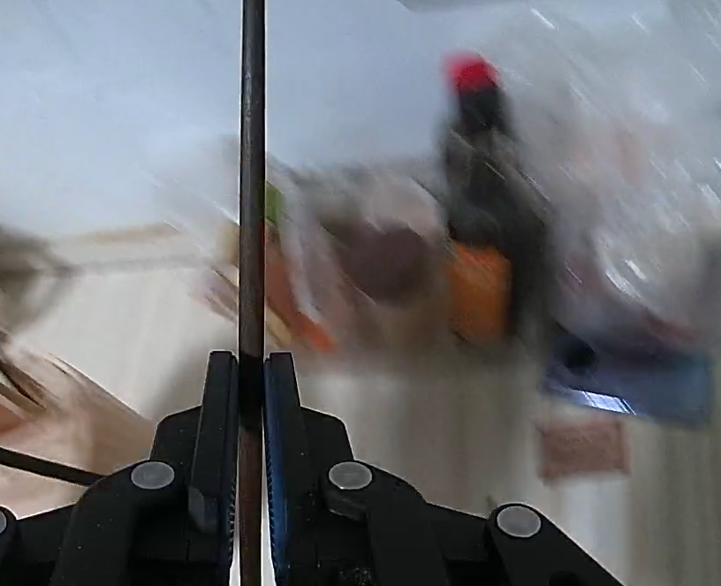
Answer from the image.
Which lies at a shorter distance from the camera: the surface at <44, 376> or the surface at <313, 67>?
surface at <44, 376>
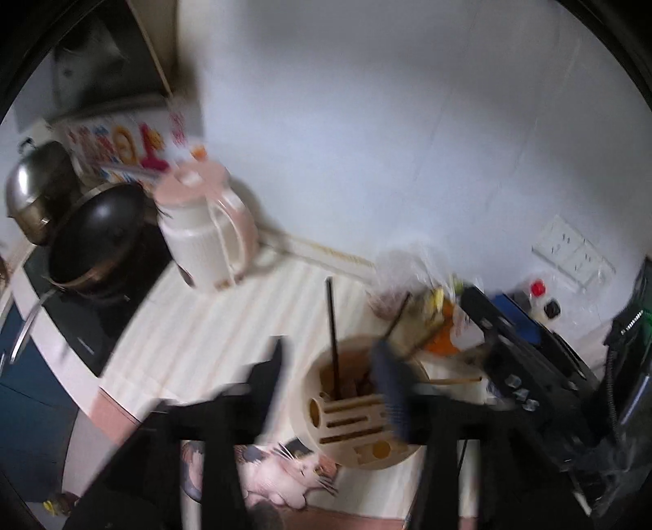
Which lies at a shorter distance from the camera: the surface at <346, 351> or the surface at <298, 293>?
surface at <346, 351>
